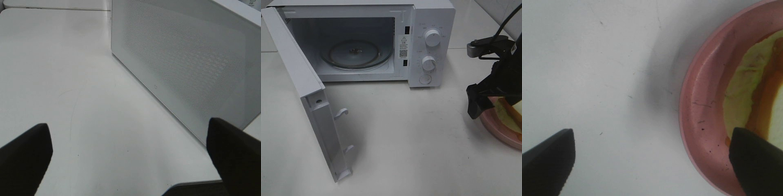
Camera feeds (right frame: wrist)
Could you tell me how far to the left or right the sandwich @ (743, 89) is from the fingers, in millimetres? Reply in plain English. The off-center distance of the sandwich @ (743, 89) from the gripper centerline is 91 millimetres right.
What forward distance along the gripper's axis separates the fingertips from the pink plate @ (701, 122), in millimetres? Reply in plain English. The approach-axis offset between the TCP and the pink plate @ (701, 122) is 99 millimetres.
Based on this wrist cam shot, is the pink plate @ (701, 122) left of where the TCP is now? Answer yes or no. No
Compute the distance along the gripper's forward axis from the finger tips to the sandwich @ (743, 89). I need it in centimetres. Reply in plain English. For the fingertips to be even with the sandwich @ (743, 89), the arm must advance 8.4 centimetres.
